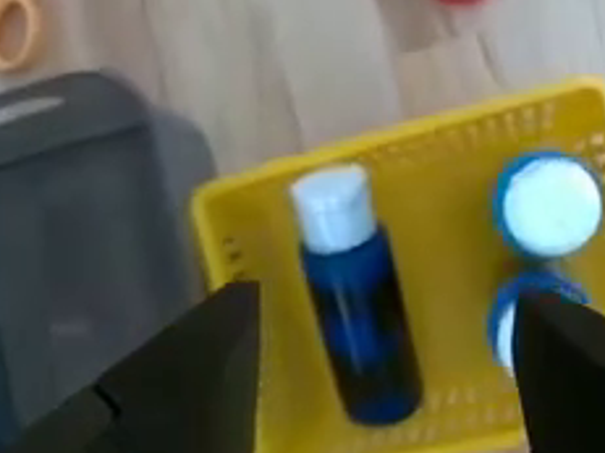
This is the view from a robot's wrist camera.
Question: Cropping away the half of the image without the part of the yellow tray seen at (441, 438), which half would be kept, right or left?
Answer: right

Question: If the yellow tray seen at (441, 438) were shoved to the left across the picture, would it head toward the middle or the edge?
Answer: the middle

